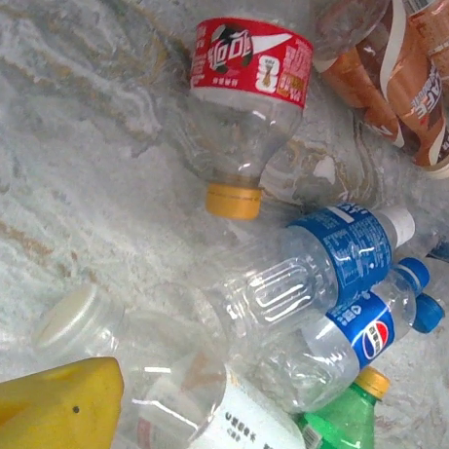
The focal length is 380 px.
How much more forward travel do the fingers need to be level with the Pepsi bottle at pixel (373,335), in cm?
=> Roughly 13.9 cm.
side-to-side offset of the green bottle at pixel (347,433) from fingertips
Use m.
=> Maybe 0.049 m right.
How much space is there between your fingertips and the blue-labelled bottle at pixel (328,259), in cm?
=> 13.6 cm, roughly.
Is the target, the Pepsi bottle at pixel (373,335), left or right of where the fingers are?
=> right
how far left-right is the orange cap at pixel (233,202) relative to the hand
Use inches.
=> From here, 1.1 in left.
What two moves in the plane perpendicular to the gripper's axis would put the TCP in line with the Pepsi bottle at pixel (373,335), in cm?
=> The gripper should go 6.2 cm right and 10.5 cm down.
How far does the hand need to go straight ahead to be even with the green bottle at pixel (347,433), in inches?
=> 5.0 in.
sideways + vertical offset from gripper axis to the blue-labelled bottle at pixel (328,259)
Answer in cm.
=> It's 2.6 cm right and 3.8 cm down.
